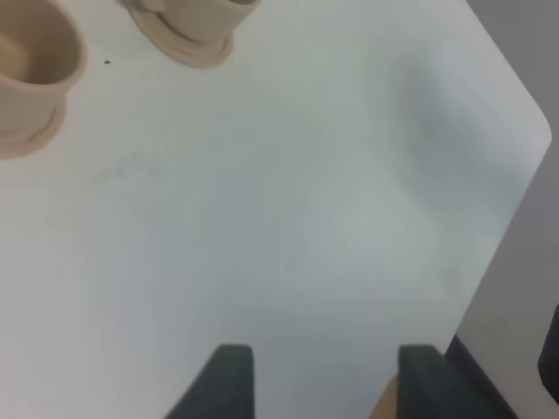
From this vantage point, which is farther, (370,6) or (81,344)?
(370,6)

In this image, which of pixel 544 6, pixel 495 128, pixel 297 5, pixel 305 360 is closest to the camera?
pixel 305 360

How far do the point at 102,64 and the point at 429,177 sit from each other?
260 millimetres

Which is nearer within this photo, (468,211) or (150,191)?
(150,191)

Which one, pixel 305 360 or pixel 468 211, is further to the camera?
pixel 468 211

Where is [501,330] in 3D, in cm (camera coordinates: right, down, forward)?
(47.2, 25.7, 152.5)

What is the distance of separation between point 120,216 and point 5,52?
0.09m

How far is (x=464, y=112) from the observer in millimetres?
604

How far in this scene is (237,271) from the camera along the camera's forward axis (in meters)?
0.36

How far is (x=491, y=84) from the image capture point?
0.66m

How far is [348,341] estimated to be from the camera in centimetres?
39.8

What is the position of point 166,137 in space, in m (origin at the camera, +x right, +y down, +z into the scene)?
(-0.057, -0.037, 0.368)

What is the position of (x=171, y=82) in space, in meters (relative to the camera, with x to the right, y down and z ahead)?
(-0.057, -0.068, 0.384)

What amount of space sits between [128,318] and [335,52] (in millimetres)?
267

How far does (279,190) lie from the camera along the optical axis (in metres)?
0.41

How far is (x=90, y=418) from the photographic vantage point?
28.7cm

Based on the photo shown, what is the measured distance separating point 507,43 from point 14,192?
1.02m

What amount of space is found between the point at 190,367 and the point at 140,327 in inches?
1.15

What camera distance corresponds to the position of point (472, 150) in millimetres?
586

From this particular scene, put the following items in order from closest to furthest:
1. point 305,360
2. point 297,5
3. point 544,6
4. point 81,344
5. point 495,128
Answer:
point 81,344 → point 305,360 → point 297,5 → point 495,128 → point 544,6

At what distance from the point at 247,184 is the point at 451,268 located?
177 millimetres

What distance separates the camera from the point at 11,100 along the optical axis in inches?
11.37

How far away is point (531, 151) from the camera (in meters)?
0.66
